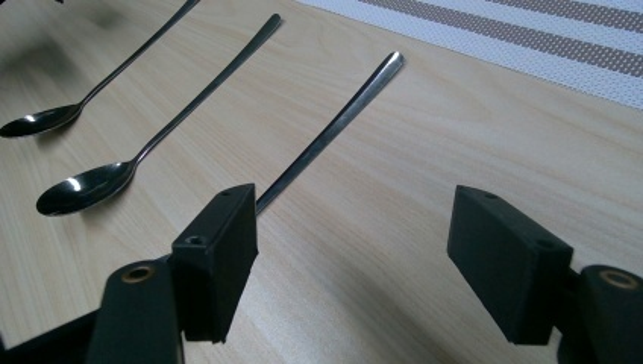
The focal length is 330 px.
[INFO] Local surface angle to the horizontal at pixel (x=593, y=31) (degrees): 0
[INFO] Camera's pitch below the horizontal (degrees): 58
